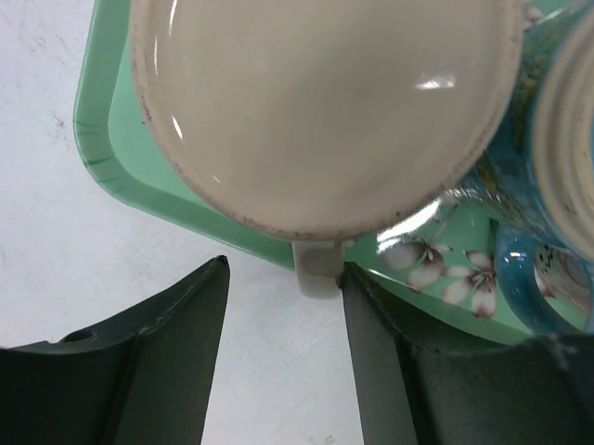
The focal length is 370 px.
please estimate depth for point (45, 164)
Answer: 23.2 centimetres
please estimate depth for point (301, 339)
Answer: 23.9 centimetres
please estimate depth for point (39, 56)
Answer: 21.7 centimetres
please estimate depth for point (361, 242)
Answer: 21.6 centimetres
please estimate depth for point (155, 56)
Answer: 9.6 centimetres
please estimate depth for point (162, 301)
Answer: 9.9 centimetres
